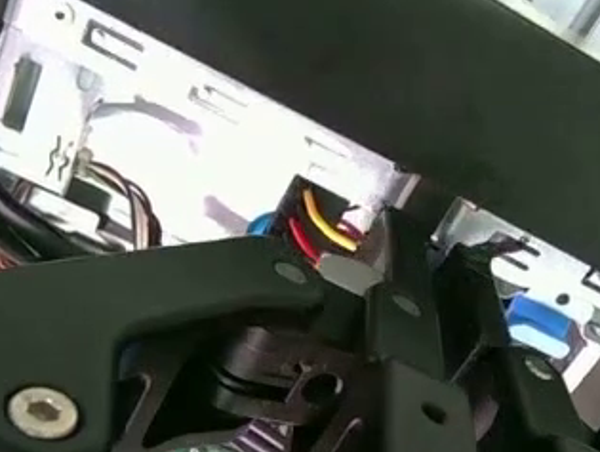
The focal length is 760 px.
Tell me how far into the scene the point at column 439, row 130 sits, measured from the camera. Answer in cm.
14.9 cm.
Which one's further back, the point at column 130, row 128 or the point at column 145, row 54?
The point at column 130, row 128.
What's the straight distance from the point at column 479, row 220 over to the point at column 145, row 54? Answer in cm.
7.5 cm.
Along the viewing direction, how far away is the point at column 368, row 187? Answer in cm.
16.0 cm.
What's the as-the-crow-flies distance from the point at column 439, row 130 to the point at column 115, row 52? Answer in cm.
6.5 cm.
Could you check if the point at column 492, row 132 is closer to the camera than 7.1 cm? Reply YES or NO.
NO.
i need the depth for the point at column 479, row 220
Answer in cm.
16.0 cm.
